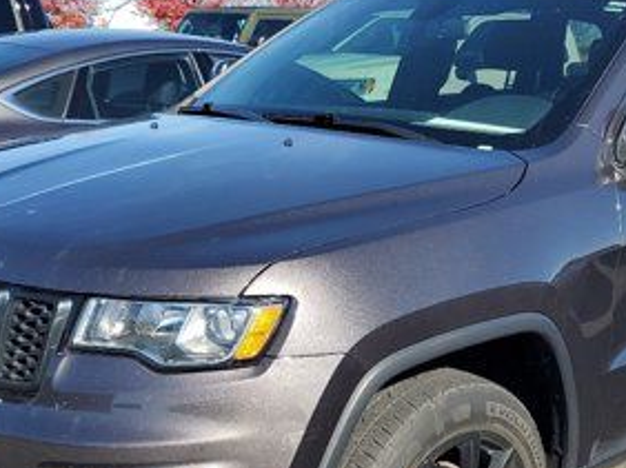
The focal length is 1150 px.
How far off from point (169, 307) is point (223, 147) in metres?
0.92

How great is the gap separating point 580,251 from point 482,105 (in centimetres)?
62

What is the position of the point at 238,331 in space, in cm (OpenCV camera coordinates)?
(-15, 20, 230)

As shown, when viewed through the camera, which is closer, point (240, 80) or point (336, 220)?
point (336, 220)

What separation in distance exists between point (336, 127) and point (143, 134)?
0.57 metres

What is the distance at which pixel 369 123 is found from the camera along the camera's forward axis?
11.0 ft

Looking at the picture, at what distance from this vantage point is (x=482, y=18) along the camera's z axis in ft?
12.2

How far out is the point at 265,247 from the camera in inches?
94.2

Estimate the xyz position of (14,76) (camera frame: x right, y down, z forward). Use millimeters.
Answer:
(-1435, -753, 5667)

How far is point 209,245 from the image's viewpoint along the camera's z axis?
2394 millimetres

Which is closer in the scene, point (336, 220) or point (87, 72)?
point (336, 220)

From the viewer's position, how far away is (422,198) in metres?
2.71

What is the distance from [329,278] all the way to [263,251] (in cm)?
15

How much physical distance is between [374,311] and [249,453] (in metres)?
0.41

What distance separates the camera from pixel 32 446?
229 cm

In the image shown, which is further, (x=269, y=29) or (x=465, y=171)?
(x=269, y=29)

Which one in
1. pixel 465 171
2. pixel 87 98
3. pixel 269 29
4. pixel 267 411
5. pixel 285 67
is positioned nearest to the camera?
pixel 267 411

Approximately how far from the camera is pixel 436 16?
3865 mm

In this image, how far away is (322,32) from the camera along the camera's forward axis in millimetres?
4141

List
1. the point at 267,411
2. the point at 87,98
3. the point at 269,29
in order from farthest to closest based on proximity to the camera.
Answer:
the point at 269,29, the point at 87,98, the point at 267,411

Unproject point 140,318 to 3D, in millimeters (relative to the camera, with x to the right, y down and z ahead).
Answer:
(-346, 171, 2321)

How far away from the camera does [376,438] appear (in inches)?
96.8

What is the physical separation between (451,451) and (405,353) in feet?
1.21
